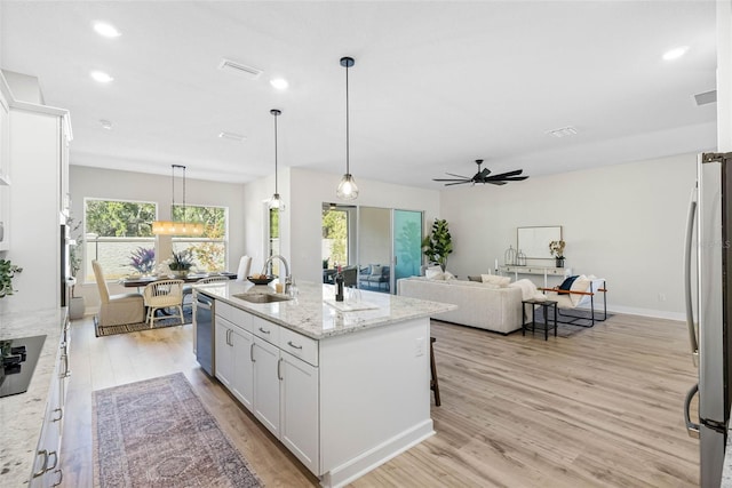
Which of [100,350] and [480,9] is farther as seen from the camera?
[100,350]

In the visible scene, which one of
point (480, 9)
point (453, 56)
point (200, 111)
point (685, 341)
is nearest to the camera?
point (480, 9)

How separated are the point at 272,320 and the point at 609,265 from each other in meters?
6.93

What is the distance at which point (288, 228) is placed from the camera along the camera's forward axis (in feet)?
21.4

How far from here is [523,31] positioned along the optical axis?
2.35 m

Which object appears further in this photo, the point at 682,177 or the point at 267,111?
the point at 682,177

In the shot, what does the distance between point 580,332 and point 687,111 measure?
10.2ft

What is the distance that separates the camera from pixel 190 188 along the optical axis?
25.1 feet

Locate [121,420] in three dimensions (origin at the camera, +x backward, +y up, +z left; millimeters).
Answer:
(-2695, -1375, 1906)

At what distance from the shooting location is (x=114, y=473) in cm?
208

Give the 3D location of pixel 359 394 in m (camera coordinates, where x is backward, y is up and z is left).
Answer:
(-2.09, -0.91, 0.04)

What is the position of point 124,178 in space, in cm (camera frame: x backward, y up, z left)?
(-683, 129, 478)

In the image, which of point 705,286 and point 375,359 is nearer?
point 705,286

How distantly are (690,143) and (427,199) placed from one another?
5.21 meters

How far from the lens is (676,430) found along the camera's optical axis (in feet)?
8.18

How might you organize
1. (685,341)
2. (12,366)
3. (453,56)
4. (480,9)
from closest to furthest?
(12,366)
(480,9)
(453,56)
(685,341)

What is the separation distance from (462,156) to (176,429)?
17.2 feet

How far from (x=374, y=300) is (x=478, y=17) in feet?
6.98

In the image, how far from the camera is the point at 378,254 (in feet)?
28.0

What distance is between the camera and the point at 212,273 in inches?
270

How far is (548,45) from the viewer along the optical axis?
2508 millimetres

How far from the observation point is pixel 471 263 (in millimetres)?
8820

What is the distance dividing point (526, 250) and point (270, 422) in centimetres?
696
